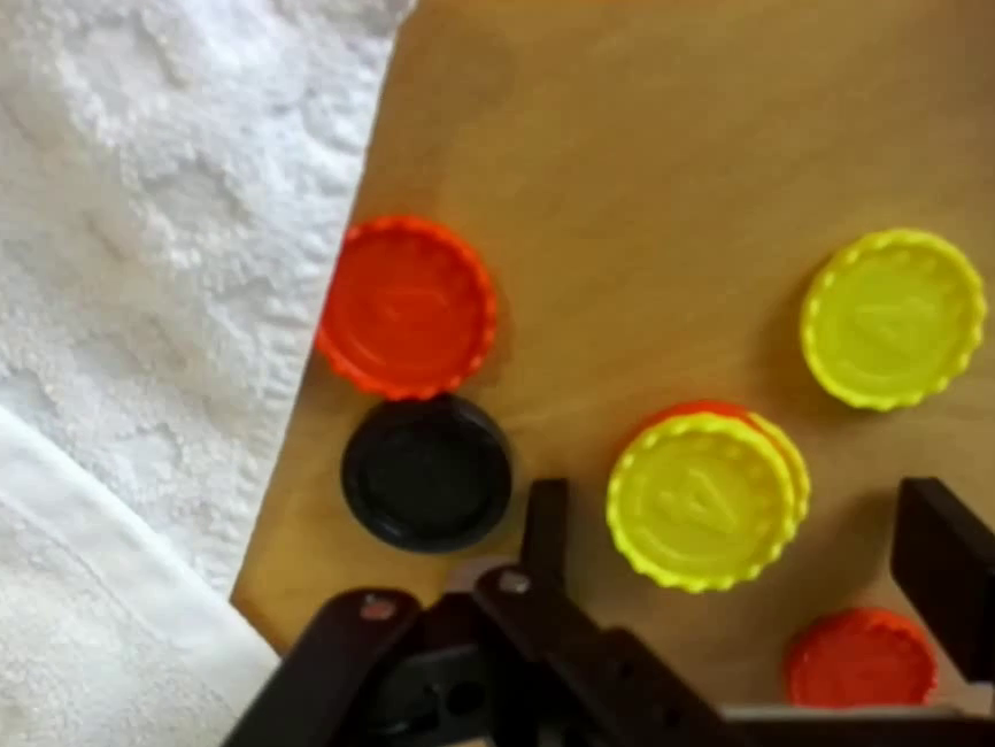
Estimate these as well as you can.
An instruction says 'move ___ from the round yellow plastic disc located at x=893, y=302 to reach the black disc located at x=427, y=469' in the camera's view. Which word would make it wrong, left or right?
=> right
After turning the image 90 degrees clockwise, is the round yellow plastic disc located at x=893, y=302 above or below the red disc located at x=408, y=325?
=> below
